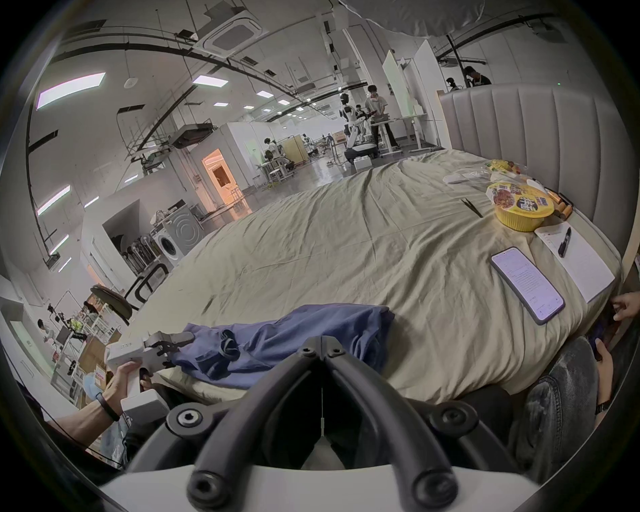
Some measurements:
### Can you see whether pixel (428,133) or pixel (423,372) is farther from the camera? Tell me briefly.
Pixel (428,133), by depth.

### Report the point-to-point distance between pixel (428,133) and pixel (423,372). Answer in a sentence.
They're about 166.9 inches apart.

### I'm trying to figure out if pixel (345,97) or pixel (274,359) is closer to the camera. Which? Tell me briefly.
Pixel (274,359).

